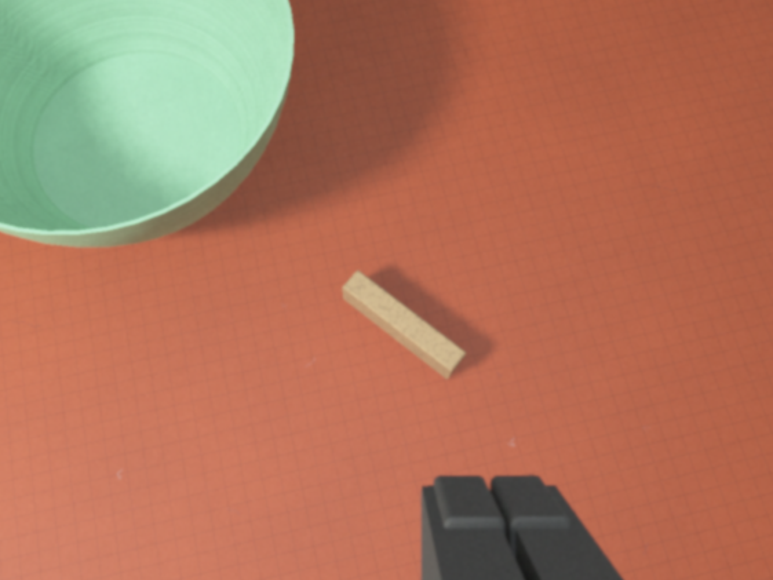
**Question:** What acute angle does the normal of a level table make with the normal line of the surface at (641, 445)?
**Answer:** approximately 0°

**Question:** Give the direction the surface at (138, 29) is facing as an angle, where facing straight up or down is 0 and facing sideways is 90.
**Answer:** approximately 59°

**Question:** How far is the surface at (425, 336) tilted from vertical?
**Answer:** approximately 89°

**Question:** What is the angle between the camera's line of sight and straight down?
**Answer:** approximately 19°

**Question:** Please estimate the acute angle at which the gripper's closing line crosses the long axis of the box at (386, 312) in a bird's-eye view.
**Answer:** approximately 39°

